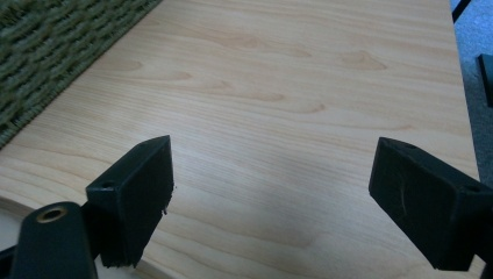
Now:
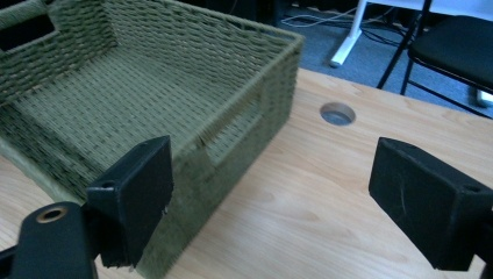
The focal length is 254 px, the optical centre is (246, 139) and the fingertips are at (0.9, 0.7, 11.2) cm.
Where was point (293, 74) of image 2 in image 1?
out of view
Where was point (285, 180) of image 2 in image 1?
[157, 48]
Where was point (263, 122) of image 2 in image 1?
out of view
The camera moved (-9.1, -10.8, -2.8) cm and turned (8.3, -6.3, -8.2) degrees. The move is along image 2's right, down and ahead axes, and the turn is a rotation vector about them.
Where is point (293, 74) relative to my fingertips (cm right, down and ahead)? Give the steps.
In image 1: out of view, so can't triangulate
Estimated depth ≈ 29.7 cm
Right of the camera = (x - centre x) · depth / focal length = (293 - 246) · 29.7 / 254 = 5.5 cm
Down from the camera = (y - centre y) · depth / focal length = (74 - 139) · 29.7 / 254 = -7.6 cm
Offset = (right, down, depth) - fingertips = (5.5, -7.6, 29.7) - (0.9, 0.7, 11.2) = (4.6, -8.3, 18.5) cm
If I closed now, would that point be between the fingertips? no
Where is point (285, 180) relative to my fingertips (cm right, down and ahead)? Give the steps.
In image 1: (157, 48)
Lens distortion: small
With the camera's turn undone = (157, 48) rotated by (-8.3, 6.3, 8.2) degrees = (200, 81)
Shift in y = 81 - 180 = -99 px
Pixels from centre = 81 - 139 = -58 px
Depth = (focal length · move down - pixels from centre · move ahead) / shift = (254 · (-10.8) - (-58) · (-2.8)) / (-99) = (-2743.2 - 162.4) / (-99) = -2905.6 / (-99) = 29.3 cm
Right of the camera = (x - centre x) · depth / focal length = (285 - 246) · 29.3 / 254 = 4.5 cm
Down from the camera = (y - centre y) · depth / focal length = (180 - 139) · 29.3 / 254 = 4.7 cm
Offset = (right, down, depth) - fingertips = (4.5, 4.7, 29.3) - (0.9, 0.7, 11.2) = (3.6, 4.0, 18.1) cm
If I closed now, would that point be between the fingertips? no
